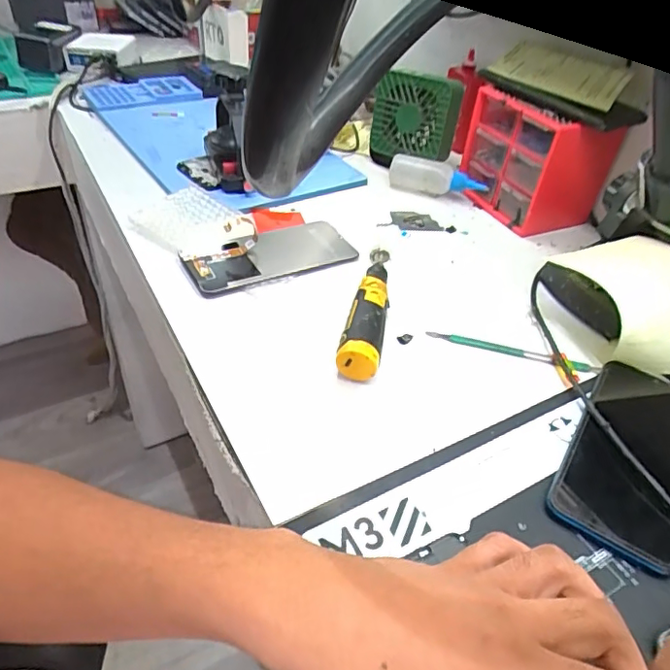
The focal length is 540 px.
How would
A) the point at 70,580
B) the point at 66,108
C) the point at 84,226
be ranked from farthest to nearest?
the point at 84,226 → the point at 66,108 → the point at 70,580

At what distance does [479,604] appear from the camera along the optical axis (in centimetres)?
22.9

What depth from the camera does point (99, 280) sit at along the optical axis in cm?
91.8

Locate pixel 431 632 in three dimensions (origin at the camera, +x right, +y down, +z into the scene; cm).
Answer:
(3.8, 11.7, 21.3)

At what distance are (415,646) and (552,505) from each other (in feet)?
0.515

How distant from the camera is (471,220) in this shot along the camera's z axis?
60.8 centimetres

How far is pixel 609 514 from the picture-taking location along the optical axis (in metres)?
0.321

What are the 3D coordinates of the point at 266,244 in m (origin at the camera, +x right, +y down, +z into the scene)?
(-0.068, -0.090, 0.535)

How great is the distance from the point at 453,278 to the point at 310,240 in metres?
0.145

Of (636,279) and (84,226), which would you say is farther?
(84,226)

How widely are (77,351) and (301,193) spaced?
1.095m

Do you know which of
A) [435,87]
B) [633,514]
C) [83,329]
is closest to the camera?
[633,514]

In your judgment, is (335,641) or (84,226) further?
(84,226)

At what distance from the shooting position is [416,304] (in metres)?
0.473

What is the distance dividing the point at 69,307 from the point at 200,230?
3.311 feet

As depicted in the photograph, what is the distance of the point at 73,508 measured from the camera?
26.6 cm

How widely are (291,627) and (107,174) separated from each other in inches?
20.34

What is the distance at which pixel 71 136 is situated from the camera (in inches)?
25.53

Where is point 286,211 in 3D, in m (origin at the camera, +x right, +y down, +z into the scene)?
(-0.053, -0.137, 0.596)

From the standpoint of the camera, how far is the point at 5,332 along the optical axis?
1390 millimetres

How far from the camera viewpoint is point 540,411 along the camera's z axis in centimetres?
39.2

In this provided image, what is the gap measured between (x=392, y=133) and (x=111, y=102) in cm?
36.3

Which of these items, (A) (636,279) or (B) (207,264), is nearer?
(A) (636,279)
